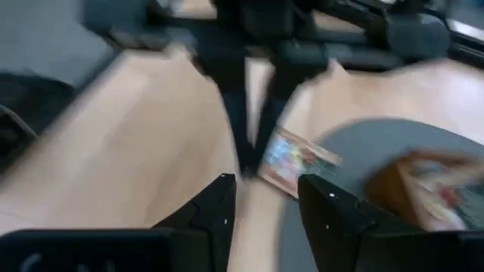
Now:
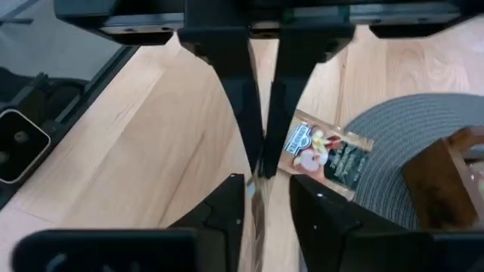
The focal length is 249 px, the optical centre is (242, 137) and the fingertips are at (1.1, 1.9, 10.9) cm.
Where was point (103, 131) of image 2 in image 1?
[88, 134]
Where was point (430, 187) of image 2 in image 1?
[385, 197]
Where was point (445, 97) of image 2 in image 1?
[396, 122]
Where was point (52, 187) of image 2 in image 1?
[32, 186]
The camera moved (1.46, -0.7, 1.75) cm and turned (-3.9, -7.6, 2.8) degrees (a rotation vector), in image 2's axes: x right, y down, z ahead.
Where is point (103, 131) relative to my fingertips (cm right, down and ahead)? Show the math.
Same point in image 1: (88, 134)
Lens distortion: small
Without the rotation = (88, 134) rotated by (3.9, 7.6, -2.8) degrees = (130, 124)
Parallax in x = 130 - 103 = 27 px
Pixels from centre = 130 - 242 = -112 px
Depth = (focal length × move right - pixels from centre × move ahead) / parallax = (249 × 1.46 - (-112) × 1.75) / 27 = (363.54 - (-196)) / 27 = 559.54 / 27 = 20.7 cm
Right of the camera = (x - centre x) × depth / focal length = (103 - 242) × 20.7 / 249 = -11.6 cm
Down from the camera = (y - centre y) × depth / focal length = (131 - 137) × 20.7 / 249 = -0.5 cm
From the fingertips = (right, down, depth) - fingertips = (-11.6, -0.5, 20.7) - (1.1, 1.9, 10.9) = (-12.7, -2.4, 9.8) cm
Would closing now pinch that exact spot? no
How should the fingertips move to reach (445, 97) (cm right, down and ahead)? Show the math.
Same point in image 1: (396, 122)
Lens distortion: small
Without the rotation = (396, 122) rotated by (3.9, 7.6, -2.8) degrees = (446, 93)
Parallax in y = 93 - 97 = -4 px, too small to triangulate
Depth by eye ≈ 25.7 cm
Right of the camera ≈ 21.2 cm
Down from the camera ≈ -4.3 cm
From the fingertips = (right, down, depth) - fingertips = (21.2, -4.3, 25.7) - (1.1, 1.9, 10.9) = (20.1, -6.2, 14.8) cm
Would closing now pinch that exact spot? no
